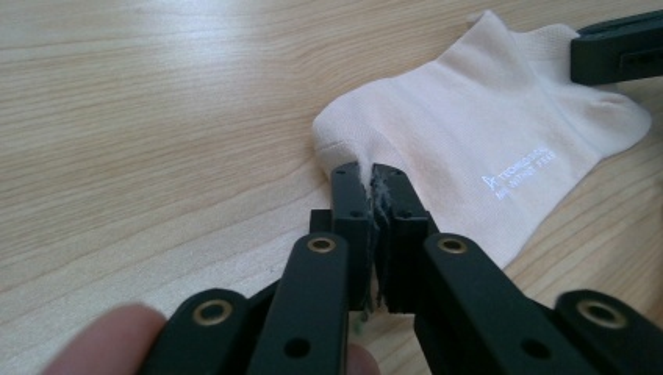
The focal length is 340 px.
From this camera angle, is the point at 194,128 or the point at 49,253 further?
the point at 194,128

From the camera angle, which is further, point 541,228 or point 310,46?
point 310,46

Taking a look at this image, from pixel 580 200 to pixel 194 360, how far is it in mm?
153

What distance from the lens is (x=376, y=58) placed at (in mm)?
158

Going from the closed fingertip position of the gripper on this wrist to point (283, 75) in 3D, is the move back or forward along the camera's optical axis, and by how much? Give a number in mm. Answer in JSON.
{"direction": "forward", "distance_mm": 28}

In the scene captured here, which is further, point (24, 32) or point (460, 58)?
point (460, 58)

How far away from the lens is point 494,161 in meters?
0.13

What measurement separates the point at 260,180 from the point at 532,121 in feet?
0.40

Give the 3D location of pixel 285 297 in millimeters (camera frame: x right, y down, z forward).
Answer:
(-8, 18, 57)

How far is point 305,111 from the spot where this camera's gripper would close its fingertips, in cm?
4.7

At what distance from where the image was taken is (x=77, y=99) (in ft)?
0.38

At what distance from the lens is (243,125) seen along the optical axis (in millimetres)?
125

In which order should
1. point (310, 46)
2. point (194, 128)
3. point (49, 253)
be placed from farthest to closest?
point (310, 46) > point (194, 128) > point (49, 253)

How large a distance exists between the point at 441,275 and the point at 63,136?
4.78 inches

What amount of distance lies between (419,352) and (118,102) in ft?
0.42

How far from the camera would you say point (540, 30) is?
17.5 centimetres

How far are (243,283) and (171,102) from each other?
73 millimetres

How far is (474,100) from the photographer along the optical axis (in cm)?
14.9

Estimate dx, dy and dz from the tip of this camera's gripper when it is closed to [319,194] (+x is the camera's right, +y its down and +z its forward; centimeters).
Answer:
(-1.4, -0.5, 0.3)

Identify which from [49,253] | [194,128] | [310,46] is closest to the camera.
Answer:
[49,253]

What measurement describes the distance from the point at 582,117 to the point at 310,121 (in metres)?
0.13

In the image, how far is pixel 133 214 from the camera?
0.332 feet

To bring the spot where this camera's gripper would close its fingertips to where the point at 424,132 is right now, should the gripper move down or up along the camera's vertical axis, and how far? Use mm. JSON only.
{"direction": "up", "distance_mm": 27}

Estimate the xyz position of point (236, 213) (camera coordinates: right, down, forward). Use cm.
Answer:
(-3.0, 0.8, 10.8)

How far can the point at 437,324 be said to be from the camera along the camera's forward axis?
70 millimetres

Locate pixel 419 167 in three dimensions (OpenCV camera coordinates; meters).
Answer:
(0.029, -0.007, 0.112)

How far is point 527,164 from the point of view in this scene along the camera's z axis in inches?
5.19
